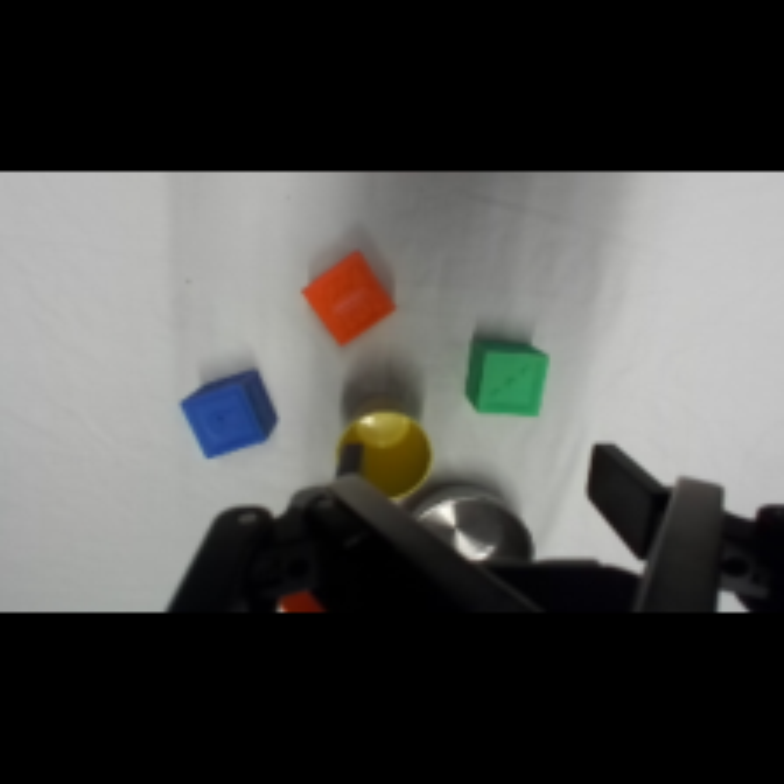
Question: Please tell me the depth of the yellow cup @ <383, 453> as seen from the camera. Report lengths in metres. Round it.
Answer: About 0.42 metres

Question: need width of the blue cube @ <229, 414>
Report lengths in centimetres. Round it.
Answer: About 7 centimetres

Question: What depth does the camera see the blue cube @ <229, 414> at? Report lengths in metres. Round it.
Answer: About 0.36 metres

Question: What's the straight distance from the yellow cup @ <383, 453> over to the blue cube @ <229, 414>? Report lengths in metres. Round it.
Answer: About 0.15 metres

